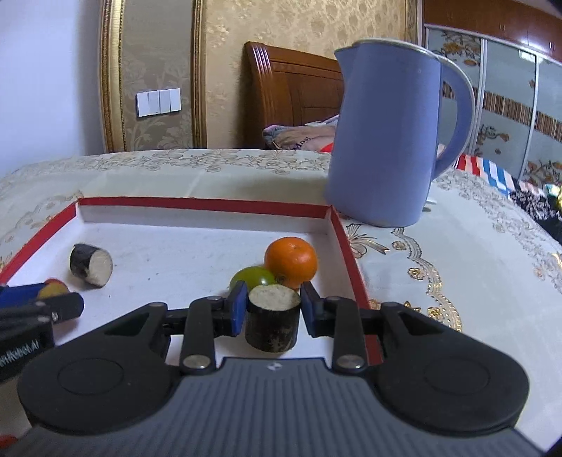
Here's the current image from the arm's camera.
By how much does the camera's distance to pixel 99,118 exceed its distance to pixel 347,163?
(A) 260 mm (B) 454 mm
B
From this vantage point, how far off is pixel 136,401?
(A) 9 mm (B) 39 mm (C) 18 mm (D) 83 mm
B
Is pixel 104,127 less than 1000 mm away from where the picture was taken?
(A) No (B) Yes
B
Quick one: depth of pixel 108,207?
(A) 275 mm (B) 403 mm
A
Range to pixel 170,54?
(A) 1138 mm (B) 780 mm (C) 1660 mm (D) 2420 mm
B
